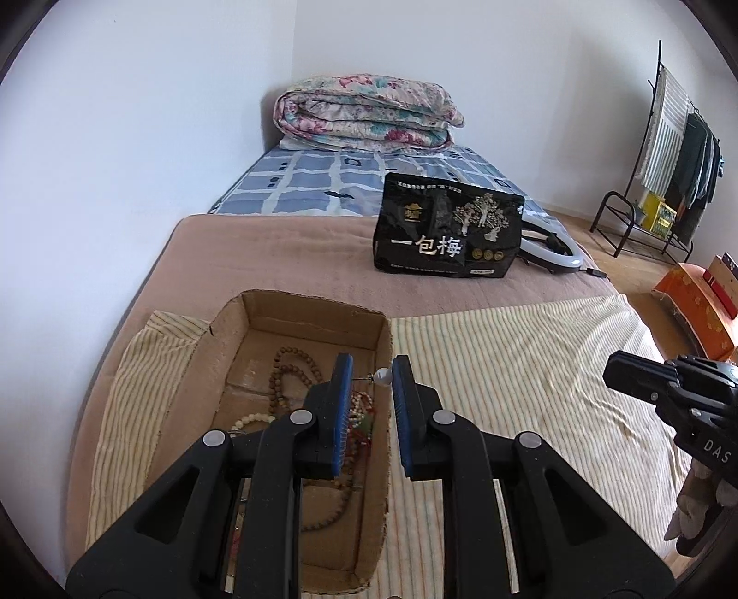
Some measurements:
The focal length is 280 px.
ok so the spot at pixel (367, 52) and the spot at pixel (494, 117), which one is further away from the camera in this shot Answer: Measured from the camera, the farther of the spot at pixel (367, 52) and the spot at pixel (494, 117) is the spot at pixel (494, 117).
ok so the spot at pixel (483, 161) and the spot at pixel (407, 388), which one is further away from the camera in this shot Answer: Measured from the camera, the farther of the spot at pixel (483, 161) and the spot at pixel (407, 388) is the spot at pixel (483, 161).
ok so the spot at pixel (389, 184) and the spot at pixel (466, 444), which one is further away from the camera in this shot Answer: Measured from the camera, the farther of the spot at pixel (389, 184) and the spot at pixel (466, 444) is the spot at pixel (389, 184).
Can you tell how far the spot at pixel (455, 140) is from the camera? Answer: In this image, the depth of the spot at pixel (455, 140) is roughly 1441 mm.
